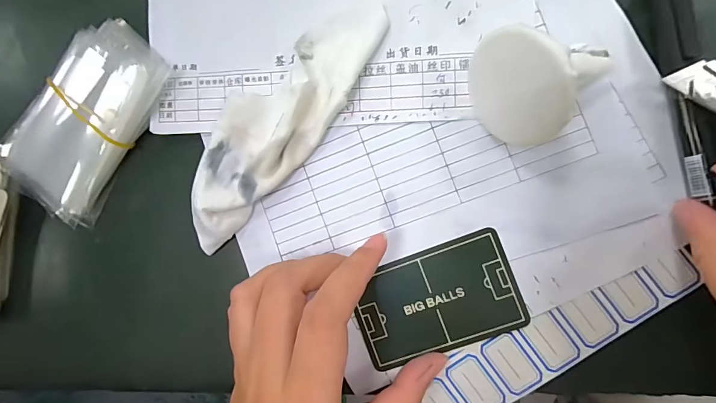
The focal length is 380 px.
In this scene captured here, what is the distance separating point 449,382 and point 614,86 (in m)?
0.172

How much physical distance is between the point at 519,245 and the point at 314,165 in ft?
0.378

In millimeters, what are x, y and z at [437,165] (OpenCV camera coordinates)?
(42, -19, 204)

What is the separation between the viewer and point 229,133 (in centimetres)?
20.7

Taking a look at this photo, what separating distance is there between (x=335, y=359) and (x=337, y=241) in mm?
73

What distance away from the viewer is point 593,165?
19.3cm

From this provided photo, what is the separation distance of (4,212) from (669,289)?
1.226ft

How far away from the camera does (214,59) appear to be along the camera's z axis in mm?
219

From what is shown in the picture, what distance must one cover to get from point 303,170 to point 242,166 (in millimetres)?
34

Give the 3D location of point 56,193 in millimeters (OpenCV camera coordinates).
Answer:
(-186, -5, 230)

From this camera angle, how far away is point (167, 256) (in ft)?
0.835

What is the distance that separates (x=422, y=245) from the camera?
0.203m

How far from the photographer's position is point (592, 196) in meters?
0.192

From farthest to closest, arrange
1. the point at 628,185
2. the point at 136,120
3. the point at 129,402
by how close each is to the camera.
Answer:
the point at 129,402
the point at 136,120
the point at 628,185

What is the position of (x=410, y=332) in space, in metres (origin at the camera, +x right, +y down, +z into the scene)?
(0.028, 0.070, 0.201)

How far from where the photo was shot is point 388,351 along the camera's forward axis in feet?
0.667

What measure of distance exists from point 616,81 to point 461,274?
0.122 metres

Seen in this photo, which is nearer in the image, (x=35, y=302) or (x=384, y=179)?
(x=384, y=179)

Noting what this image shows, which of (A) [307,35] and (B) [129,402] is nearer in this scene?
(A) [307,35]

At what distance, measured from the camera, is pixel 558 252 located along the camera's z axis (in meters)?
0.194

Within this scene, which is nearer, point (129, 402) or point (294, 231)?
point (294, 231)

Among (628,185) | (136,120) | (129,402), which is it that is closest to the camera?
(628,185)

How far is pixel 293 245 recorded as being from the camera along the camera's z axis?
21.2 cm
